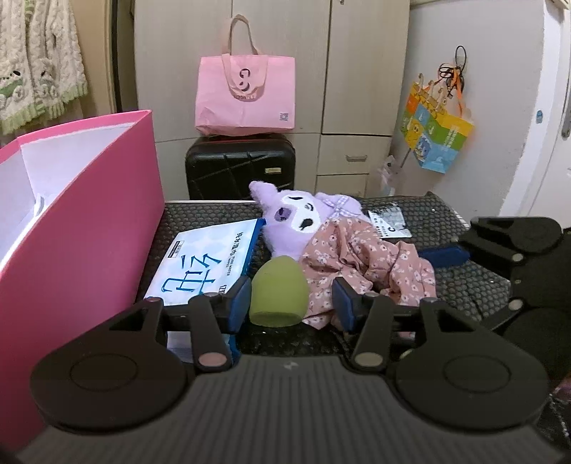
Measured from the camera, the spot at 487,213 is 598 millimetres away.
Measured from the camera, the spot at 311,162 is 1092 millimetres away.
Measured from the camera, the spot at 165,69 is 748 millimetres away.
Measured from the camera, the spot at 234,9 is 679 millimetres away.
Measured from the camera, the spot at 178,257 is 193 millimetres away.
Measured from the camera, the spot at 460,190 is 710 millimetres away.
